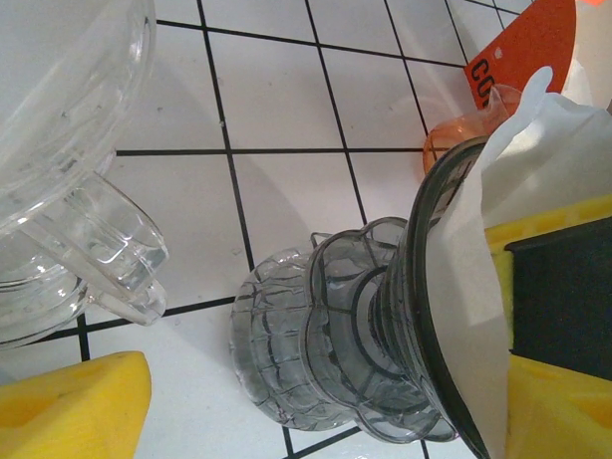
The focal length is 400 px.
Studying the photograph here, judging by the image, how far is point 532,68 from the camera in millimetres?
353

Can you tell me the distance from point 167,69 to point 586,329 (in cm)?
27.3

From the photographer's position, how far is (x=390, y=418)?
0.518 ft

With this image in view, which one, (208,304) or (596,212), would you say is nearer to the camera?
(596,212)

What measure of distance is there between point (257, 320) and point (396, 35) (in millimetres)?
325

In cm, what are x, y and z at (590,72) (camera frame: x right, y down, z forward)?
(24.1, -13.3, 33.0)

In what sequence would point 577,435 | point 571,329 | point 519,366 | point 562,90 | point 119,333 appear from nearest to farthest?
point 577,435 < point 519,366 < point 571,329 < point 119,333 < point 562,90

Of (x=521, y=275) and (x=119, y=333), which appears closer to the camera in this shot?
(x=521, y=275)

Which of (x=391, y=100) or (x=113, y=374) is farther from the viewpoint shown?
(x=391, y=100)

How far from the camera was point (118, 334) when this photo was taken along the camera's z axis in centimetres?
21.2

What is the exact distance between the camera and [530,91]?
0.332 feet

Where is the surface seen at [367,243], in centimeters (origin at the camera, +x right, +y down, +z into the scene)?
(2.8, 0.6, 17.7)

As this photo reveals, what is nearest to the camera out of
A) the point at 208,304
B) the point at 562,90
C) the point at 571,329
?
the point at 571,329

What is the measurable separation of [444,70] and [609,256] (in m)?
0.375

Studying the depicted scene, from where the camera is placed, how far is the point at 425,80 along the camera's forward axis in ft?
1.297

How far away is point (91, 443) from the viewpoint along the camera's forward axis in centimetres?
7.1

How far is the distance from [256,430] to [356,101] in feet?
0.874

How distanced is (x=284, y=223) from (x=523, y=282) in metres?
0.187

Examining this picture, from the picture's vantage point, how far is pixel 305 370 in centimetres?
17.5

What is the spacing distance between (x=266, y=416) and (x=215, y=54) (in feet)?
0.825

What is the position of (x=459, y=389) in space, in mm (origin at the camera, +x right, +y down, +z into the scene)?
(31, 32, 79)

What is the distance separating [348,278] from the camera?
16.7 cm

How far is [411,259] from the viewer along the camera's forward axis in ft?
0.277
